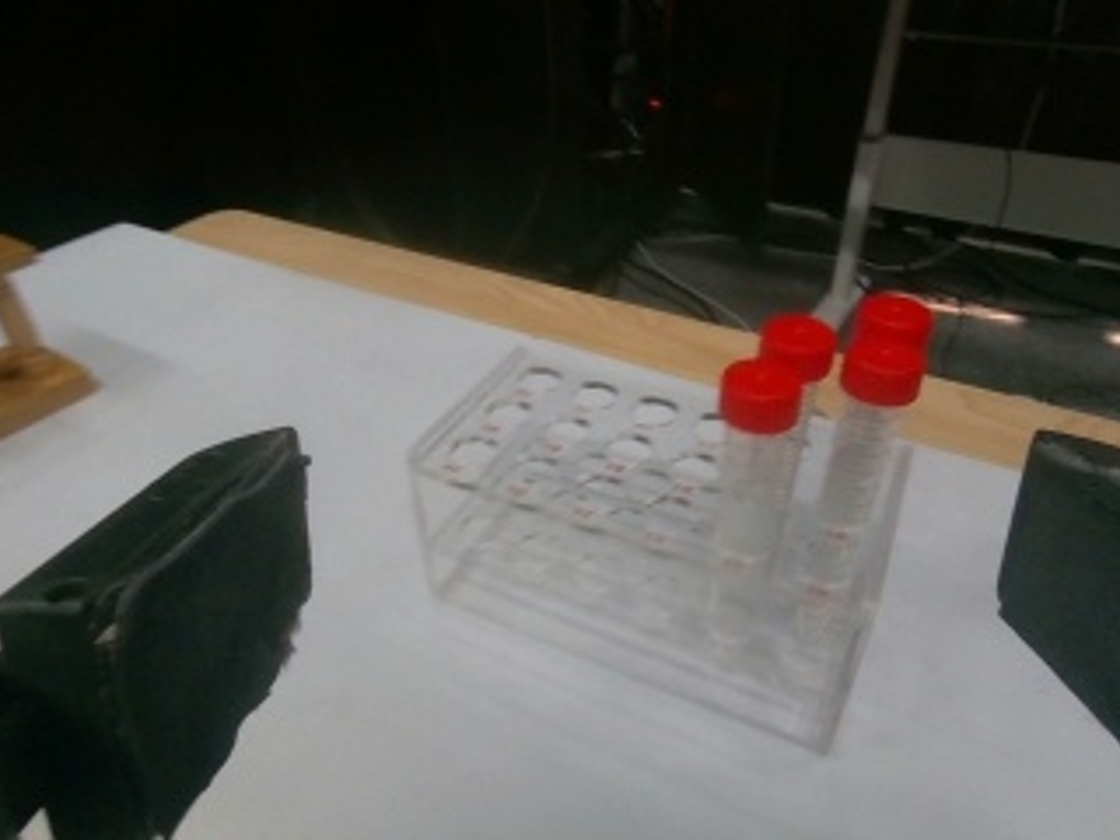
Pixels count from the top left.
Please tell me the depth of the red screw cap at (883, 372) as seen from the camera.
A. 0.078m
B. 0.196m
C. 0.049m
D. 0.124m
B

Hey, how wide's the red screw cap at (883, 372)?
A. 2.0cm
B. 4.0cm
A

